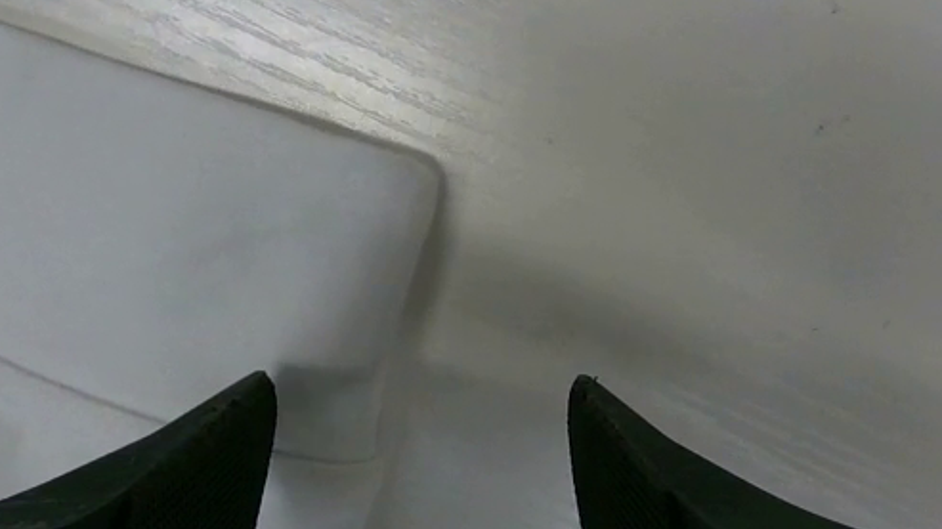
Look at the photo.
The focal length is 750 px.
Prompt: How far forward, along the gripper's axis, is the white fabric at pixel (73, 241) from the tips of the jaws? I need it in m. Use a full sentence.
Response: Ignoring sideways offset, the white fabric at pixel (73, 241) is ahead of the fingertips along the gripper's axis by 0.035 m.

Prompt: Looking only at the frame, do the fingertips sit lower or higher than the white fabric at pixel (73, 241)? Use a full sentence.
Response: The fingertips are lower in the frame.

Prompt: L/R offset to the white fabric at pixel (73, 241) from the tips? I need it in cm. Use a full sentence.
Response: The side offset from the fingertips to the white fabric at pixel (73, 241) works out to 7.9 cm to the left.

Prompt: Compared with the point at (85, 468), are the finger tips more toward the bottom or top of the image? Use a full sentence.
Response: The finger tips are nearer the top of the image than the point at (85, 468).

